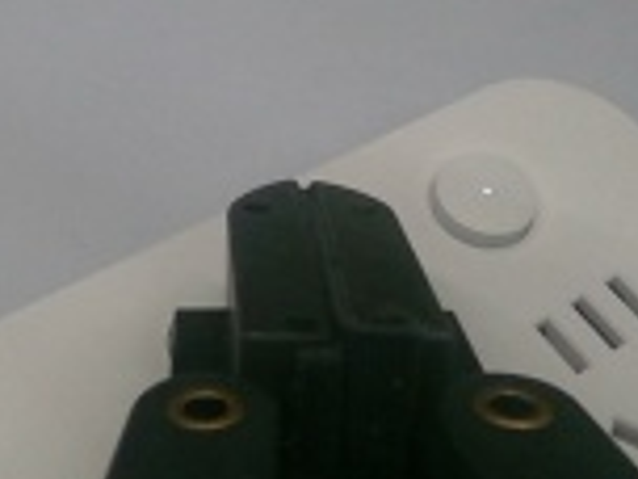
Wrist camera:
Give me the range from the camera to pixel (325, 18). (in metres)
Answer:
0.190 m
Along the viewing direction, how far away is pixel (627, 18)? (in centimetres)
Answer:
20.4 cm
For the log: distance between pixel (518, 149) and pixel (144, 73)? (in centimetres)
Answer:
7.6 cm
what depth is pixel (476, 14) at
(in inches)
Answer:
7.8 in
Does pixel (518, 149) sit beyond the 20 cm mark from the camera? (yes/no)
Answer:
no
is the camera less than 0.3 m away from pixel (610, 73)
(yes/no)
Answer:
yes
